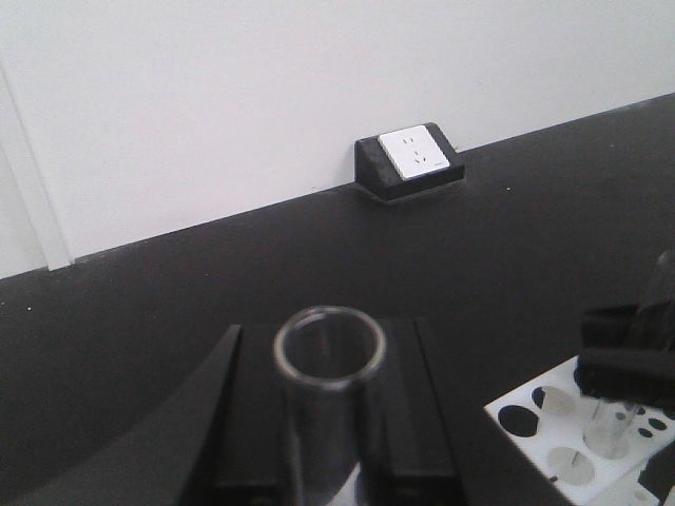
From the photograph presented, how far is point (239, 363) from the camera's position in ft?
0.34

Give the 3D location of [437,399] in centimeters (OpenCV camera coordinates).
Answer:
(1.9, 2.9, 8.9)

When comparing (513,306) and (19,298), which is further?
(19,298)

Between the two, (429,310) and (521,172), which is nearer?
(429,310)

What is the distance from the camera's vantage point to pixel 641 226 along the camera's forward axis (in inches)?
25.93

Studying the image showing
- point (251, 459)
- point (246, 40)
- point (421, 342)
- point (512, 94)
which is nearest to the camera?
point (251, 459)

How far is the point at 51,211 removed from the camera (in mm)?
622

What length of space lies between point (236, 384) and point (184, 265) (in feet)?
1.84

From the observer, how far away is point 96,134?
2.013ft

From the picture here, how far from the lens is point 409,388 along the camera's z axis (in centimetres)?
9.3

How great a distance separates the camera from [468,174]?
0.82 metres

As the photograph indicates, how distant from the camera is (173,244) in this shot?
681 mm

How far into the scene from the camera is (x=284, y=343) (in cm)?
8.8

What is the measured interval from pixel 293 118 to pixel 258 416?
67.0cm

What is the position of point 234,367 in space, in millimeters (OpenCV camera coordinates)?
(-18, 26, 99)

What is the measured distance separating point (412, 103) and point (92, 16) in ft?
1.52

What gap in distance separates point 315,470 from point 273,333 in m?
0.03

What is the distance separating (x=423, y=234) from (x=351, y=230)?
0.306ft

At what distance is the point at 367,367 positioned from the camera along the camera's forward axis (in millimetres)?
88

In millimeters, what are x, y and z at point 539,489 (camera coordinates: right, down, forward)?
(28, 34, 68)

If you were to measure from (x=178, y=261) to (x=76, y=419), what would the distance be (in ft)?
0.78

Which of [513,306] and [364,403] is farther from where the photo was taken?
[513,306]

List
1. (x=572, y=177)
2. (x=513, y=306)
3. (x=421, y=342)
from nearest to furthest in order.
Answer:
(x=421, y=342) < (x=513, y=306) < (x=572, y=177)
